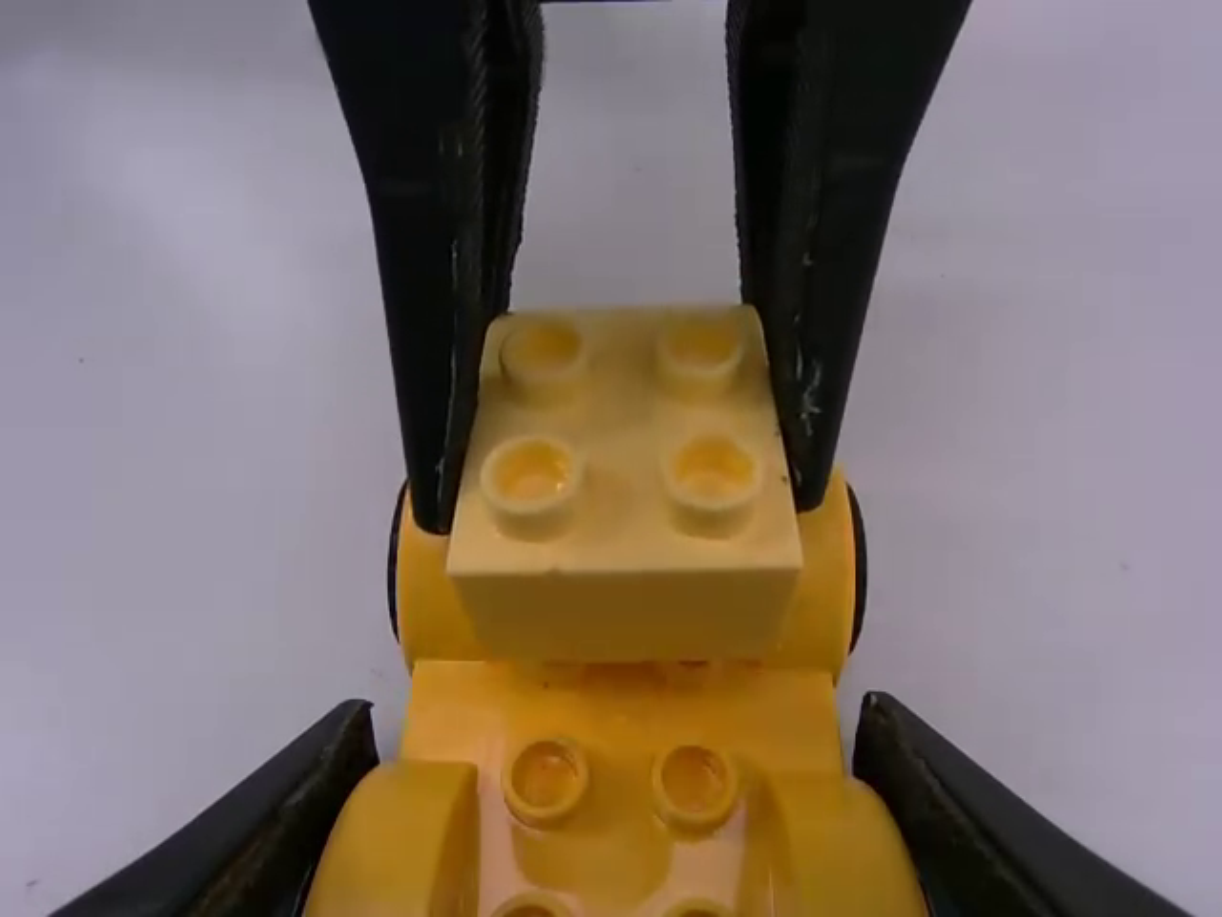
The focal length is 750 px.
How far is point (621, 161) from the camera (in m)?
0.19
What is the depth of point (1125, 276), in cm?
16.0
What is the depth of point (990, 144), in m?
0.19
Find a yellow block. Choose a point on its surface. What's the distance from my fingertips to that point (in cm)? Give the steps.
Where the fingertips would meet: pixel (618, 742), depth ≈ 9.5 cm
Yellow block: pixel (625, 533), depth ≈ 7.1 cm
Ahead = object depth - fingertip depth = 7.1 - 9.5 = -2.4 cm
Right of the fingertips ≈ 0.0 cm
Down from the fingertips ≈ -2.9 cm
Total distance = √(ahead² + right² + down²) = √((-2.4)² + 0.0² + (-2.9)²) = 3.8 cm
